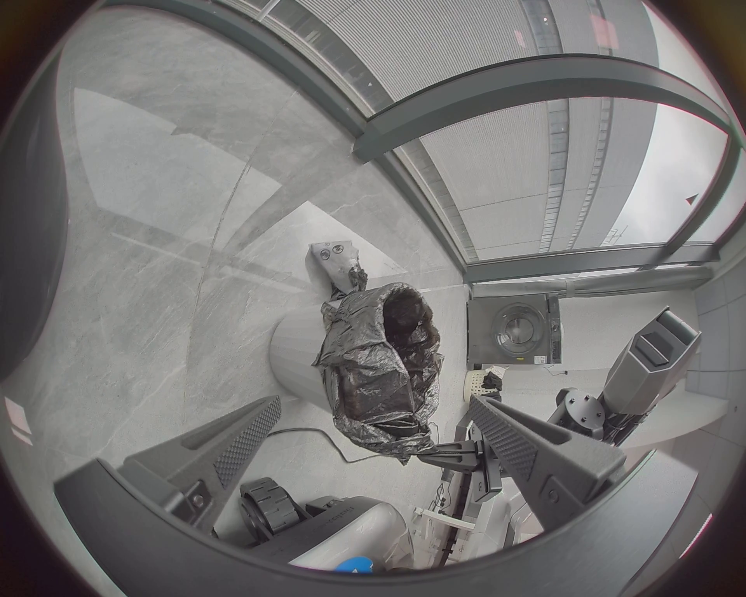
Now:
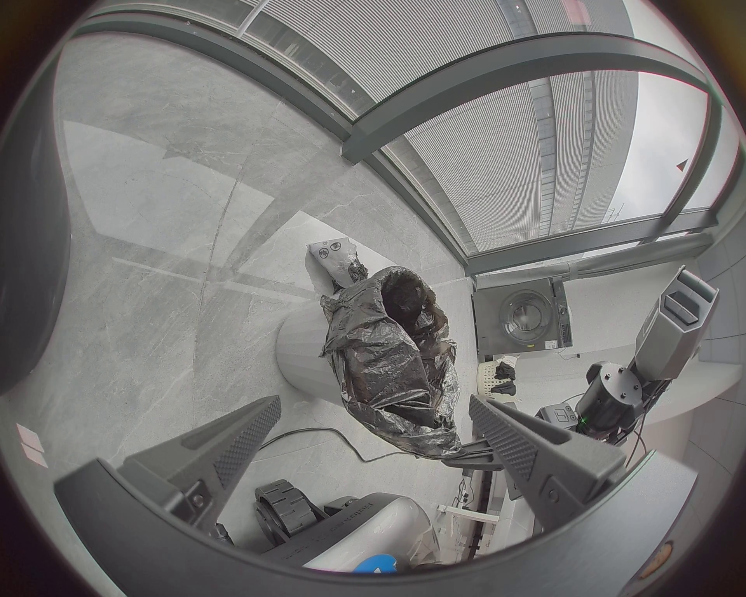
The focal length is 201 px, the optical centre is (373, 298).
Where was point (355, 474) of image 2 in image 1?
[337, 474]
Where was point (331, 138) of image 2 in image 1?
[343, 133]
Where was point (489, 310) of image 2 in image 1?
[483, 319]
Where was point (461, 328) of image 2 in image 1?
[453, 335]
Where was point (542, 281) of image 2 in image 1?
[538, 295]
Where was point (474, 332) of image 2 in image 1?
[465, 339]
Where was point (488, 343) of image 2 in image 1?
[478, 352]
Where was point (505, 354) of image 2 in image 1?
[494, 364]
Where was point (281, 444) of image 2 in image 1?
[268, 442]
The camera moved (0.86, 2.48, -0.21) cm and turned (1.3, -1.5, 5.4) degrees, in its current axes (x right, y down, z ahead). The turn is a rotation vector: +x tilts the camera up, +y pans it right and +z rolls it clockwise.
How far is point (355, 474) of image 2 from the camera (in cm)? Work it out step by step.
Same point in image 1: (337, 474)
Lens distortion: too large to triangulate
Estimated depth: about 42.4 cm
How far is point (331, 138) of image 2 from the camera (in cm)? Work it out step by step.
Same point in image 1: (343, 133)
Lens distortion: too large to triangulate
Estimated depth: about 57.7 cm
